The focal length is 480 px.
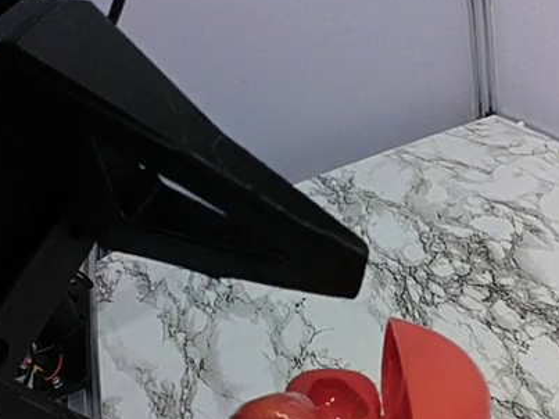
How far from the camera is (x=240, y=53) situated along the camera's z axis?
0.668 metres

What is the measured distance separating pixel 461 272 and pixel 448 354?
0.413 m

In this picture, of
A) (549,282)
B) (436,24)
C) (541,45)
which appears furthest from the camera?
(436,24)

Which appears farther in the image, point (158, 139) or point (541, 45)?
point (541, 45)

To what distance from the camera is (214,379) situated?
40.9 cm

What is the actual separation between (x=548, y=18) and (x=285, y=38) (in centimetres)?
41.3

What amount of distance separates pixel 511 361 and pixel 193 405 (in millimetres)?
273

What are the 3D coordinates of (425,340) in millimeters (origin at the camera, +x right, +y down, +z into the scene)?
(26, 23, 81)

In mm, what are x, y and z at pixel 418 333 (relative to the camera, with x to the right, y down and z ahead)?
(26, 23, 84)

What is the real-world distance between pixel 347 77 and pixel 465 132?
21.3 centimetres

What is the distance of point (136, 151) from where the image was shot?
80mm

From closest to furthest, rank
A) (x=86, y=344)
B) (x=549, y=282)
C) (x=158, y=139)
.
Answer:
(x=158, y=139)
(x=549, y=282)
(x=86, y=344)

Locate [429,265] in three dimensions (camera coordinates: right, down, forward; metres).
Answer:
(0.156, 0.057, 0.477)

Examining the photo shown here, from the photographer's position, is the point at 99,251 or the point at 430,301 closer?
the point at 430,301

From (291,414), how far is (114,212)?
65mm

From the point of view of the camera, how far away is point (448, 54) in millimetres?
793

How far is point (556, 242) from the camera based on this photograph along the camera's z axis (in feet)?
1.502

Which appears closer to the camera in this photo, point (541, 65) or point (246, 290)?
point (246, 290)

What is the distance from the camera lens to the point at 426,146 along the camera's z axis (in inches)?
28.50

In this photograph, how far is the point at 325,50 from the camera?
28.02 inches

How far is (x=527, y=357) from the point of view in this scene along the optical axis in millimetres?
345

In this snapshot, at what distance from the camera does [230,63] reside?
670 mm

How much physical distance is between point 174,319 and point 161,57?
35.9 cm
